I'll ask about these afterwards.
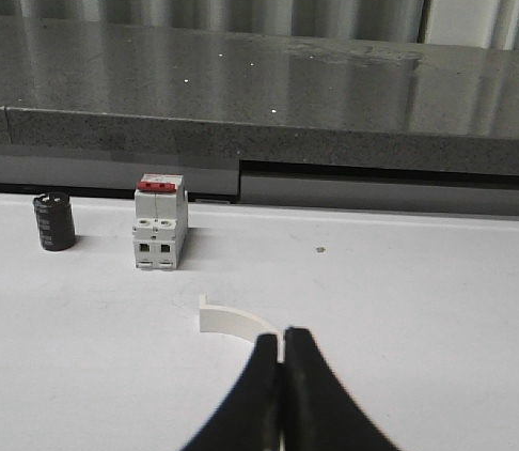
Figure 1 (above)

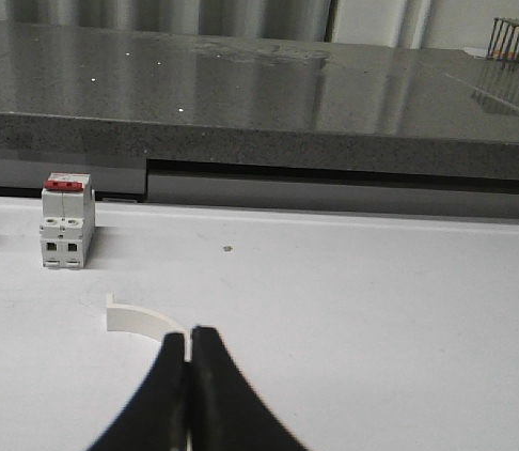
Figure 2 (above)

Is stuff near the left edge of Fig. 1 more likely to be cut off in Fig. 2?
yes

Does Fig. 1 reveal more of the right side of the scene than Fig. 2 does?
no

